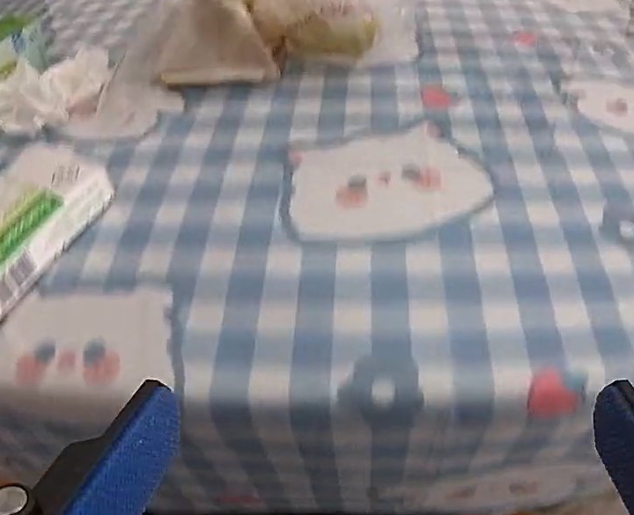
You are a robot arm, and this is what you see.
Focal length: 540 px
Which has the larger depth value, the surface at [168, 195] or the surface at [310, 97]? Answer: The surface at [310, 97].
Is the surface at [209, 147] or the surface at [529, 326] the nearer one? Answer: The surface at [529, 326].
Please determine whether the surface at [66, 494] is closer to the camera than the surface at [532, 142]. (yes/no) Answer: Yes.
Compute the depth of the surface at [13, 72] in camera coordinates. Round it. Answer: Approx. 34 cm.
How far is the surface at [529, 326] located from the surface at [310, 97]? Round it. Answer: Approx. 19 cm.
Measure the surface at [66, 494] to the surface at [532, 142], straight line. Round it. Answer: Approx. 28 cm.
